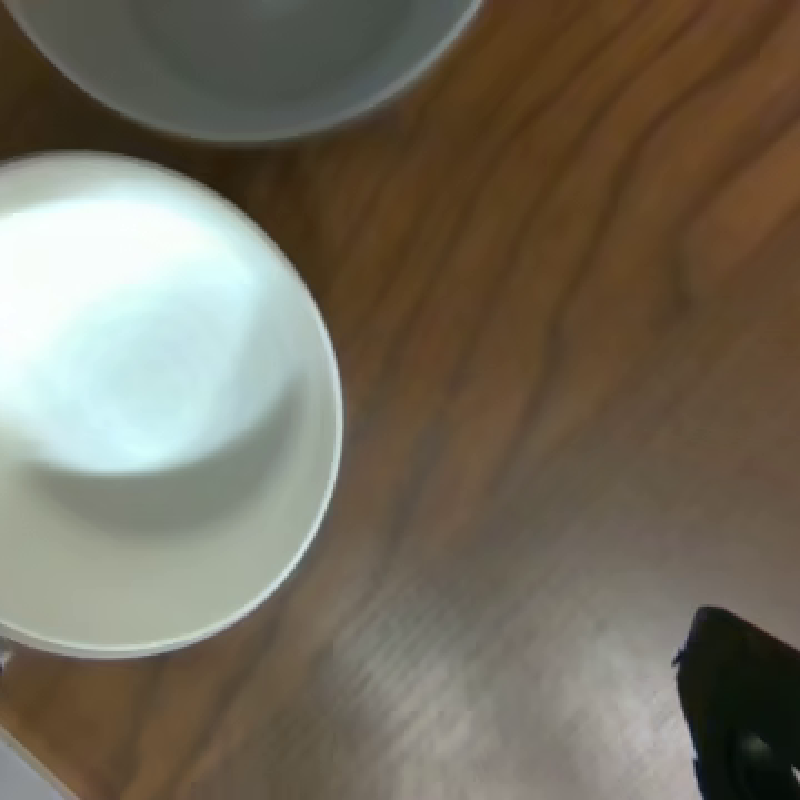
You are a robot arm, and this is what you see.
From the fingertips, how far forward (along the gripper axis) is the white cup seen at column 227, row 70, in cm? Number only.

14.4

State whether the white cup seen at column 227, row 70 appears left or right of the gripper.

left

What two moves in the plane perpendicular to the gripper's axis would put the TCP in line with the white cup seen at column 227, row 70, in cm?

left: 2.8, up: 7.1

